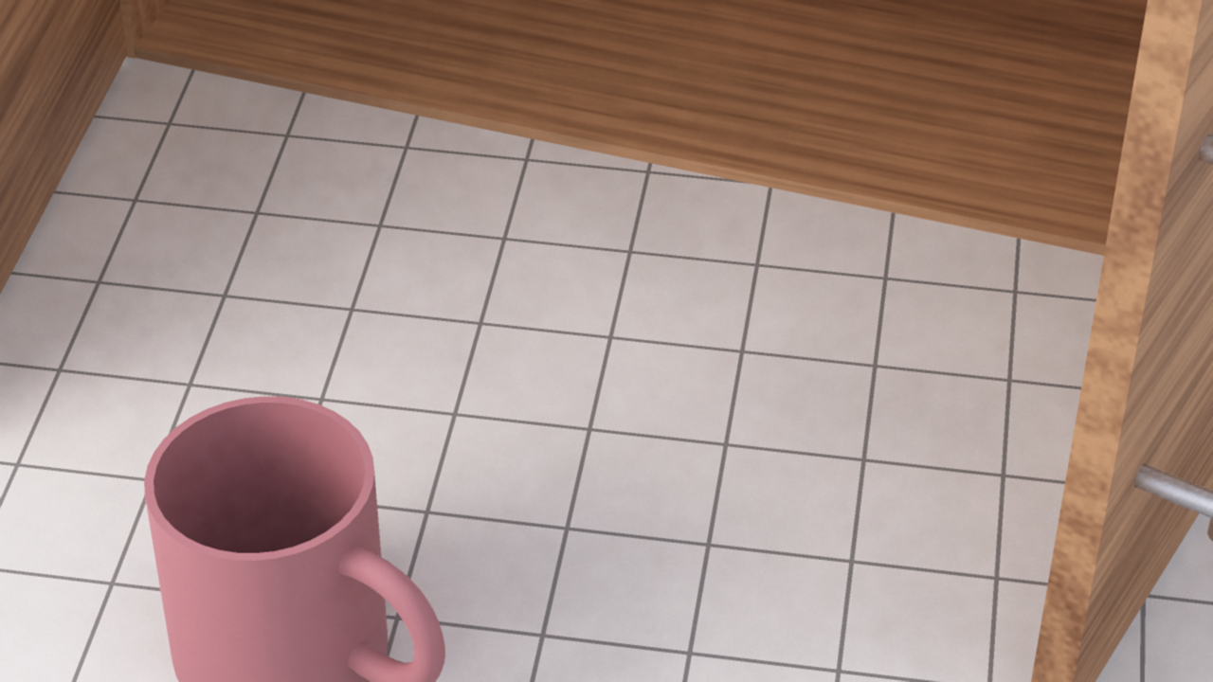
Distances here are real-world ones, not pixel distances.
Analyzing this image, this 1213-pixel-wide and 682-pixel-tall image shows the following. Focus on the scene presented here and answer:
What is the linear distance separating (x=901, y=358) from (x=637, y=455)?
0.372ft

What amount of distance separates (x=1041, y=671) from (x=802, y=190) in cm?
28.2

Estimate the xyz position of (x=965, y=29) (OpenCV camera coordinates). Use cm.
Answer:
(15.6, -13.5, 115.8)

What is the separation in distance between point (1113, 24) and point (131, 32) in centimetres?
42.4

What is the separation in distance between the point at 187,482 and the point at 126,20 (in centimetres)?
32.2

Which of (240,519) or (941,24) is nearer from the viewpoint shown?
(240,519)

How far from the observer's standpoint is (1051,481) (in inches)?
38.03

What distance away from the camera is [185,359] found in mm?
1012

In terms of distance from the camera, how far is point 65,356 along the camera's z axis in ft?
3.323

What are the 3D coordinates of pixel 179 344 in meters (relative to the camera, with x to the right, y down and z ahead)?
(-0.163, 0.001, 1.018)

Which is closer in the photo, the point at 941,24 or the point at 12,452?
the point at 12,452

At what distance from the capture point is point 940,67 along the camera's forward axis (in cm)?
113.8

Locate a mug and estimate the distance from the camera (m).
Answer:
(290,595), 0.839 m

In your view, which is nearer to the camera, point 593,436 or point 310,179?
point 593,436

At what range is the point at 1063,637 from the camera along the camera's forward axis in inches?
33.47

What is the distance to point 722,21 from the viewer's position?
3.813 ft

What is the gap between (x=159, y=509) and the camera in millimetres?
862

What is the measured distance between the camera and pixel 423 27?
1158 millimetres
